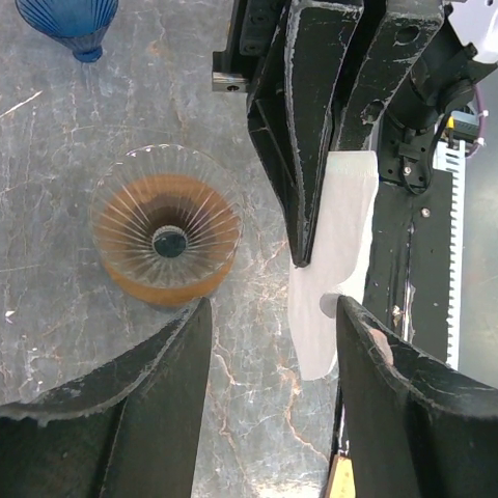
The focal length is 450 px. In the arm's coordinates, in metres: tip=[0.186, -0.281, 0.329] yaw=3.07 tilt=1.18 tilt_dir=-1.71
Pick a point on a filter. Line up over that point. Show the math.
Filter: at (168, 201)
Spot straight below the gripper: (225, 359)
Error right in the picture ≈ -0.051 m
Error up in the picture ≈ 0.104 m
Picture right, in the arm's axes = (cos(yaw), sin(yaw)) = (cos(3.07), sin(3.07)) = (-0.997, 0.072)
Picture up, in the arm's axes = (-sin(yaw), cos(yaw)) = (-0.072, -0.997)
Move = error right · picture right + error up · picture up = -0.051 · (-0.997, 0.072) + 0.104 · (-0.072, -0.997) = (0.043, -0.107) m
New position = tip + move = (0.186, -0.281) + (0.043, -0.107) = (0.229, -0.388) m
Length of the move = √(0.043² + (-0.107)²) = 0.115 m
Lined up already (within 0.02 m)? 0.115 ≥ 0.02, so no
